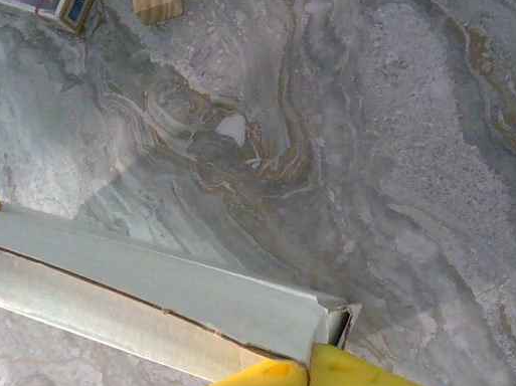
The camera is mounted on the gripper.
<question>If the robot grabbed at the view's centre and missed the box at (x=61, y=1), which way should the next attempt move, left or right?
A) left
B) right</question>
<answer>A</answer>
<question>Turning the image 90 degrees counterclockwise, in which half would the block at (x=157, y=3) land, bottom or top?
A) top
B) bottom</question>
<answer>B</answer>
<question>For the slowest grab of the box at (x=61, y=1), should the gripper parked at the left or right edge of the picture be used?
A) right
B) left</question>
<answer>A</answer>
